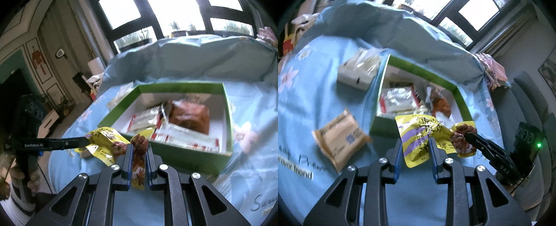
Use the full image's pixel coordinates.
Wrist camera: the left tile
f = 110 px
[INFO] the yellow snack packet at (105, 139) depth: 150 millimetres
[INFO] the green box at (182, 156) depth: 138 millimetres
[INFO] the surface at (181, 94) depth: 282 millimetres
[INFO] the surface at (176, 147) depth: 131 millimetres
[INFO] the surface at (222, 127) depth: 183 millimetres
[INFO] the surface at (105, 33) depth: 1056 millimetres
